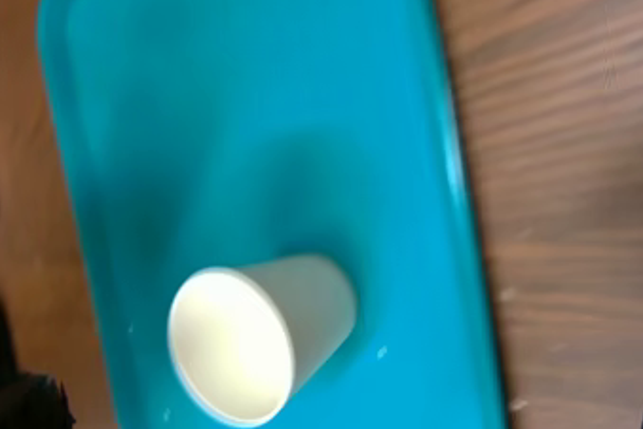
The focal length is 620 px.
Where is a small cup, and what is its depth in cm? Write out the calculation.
Pixel: (260, 323)
Edges: (190, 392), (315, 256)
Size in pixels = √((315 - 190)² + (392 - 256)²) = 185 px
Physical size ≈ 9.6 cm
Depth = focal length · physical size / size in pixels = 620 · 9.6 / 185 = 32.2 cm
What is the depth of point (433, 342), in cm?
33.9
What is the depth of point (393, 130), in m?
0.334
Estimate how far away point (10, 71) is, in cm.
50.0
